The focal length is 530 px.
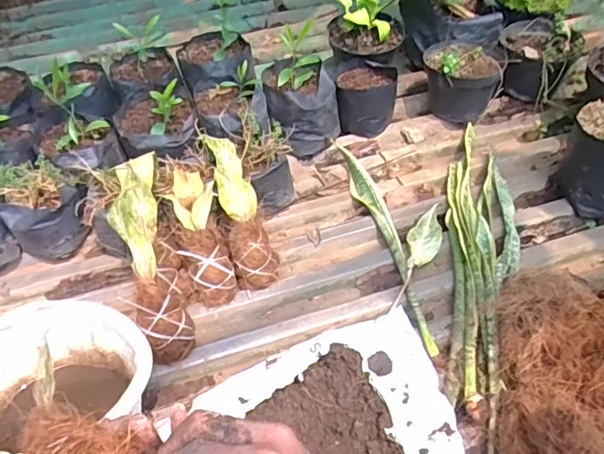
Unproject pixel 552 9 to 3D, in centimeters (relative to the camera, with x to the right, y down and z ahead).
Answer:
(56.6, -49.3, 119.5)

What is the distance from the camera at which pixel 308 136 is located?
1085 mm

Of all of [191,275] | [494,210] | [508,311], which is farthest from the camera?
[494,210]

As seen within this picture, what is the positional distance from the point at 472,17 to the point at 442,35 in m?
0.09

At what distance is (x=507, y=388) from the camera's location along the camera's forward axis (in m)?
0.72

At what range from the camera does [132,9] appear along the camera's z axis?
1.55 meters

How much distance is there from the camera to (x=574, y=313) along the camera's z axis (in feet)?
2.56

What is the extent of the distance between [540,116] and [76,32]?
1.23 m

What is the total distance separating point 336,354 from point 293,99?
0.52 m

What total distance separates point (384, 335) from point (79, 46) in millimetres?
1141

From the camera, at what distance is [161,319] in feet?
2.58

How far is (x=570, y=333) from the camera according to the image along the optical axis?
0.76 metres

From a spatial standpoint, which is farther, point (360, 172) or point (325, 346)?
point (360, 172)

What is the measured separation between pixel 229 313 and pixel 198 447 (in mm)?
572

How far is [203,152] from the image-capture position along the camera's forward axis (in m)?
0.98

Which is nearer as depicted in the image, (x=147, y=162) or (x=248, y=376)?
(x=248, y=376)

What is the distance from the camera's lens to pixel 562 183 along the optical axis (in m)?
0.99

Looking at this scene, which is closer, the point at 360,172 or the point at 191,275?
the point at 191,275

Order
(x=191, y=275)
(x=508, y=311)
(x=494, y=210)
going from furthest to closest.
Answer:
1. (x=494, y=210)
2. (x=191, y=275)
3. (x=508, y=311)

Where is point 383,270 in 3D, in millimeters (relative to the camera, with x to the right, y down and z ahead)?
(142, 77, 926)

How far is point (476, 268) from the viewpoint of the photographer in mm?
872

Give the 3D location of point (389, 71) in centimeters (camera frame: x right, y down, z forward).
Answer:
(18.4, -32.7, 111.6)

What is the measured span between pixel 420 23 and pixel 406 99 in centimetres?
18.6
